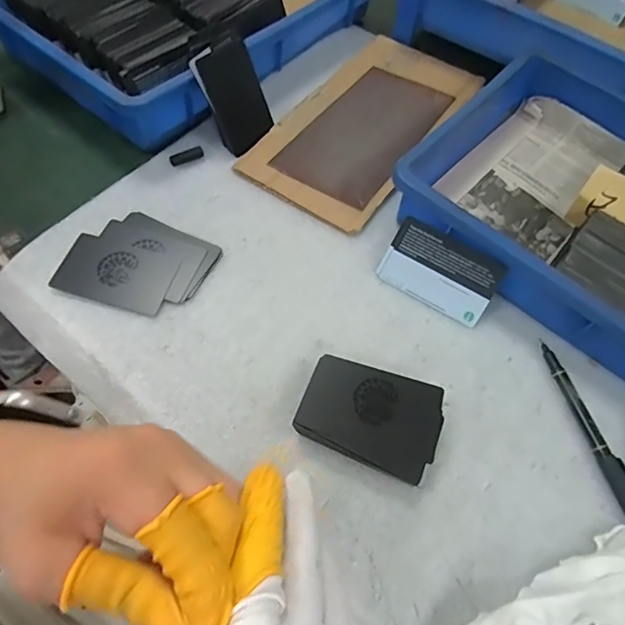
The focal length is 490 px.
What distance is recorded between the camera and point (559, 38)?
0.462 metres

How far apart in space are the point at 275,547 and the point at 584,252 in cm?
30.9

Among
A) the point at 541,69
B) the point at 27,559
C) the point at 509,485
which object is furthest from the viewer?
the point at 541,69

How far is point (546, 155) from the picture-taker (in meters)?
0.481

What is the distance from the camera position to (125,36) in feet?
1.450

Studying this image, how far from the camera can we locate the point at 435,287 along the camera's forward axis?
39.2cm

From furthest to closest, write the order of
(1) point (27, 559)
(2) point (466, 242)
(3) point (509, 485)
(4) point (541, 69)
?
(4) point (541, 69)
(2) point (466, 242)
(3) point (509, 485)
(1) point (27, 559)

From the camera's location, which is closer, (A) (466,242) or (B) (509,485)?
(B) (509,485)

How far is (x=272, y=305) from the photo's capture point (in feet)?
1.253

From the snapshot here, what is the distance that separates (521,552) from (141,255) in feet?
1.116

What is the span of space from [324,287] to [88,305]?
180 mm

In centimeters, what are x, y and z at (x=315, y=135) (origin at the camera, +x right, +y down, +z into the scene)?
(0.3, -16.8, 46.5)

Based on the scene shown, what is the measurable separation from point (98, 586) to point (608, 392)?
14.08 inches

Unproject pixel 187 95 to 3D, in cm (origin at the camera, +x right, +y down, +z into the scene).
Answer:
(-10.9, -19.0, 42.7)

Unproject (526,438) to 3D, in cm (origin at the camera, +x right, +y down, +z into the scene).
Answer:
(15.0, 8.8, 34.2)

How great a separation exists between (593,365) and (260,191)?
0.307 metres

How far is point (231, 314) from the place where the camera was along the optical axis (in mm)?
373

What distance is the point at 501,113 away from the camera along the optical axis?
0.500m

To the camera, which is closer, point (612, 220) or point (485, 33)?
point (612, 220)

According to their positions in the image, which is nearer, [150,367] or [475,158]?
[150,367]

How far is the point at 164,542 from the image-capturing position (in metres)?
0.166

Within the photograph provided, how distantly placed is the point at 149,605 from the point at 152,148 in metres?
0.382

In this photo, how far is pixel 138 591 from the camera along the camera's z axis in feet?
0.569
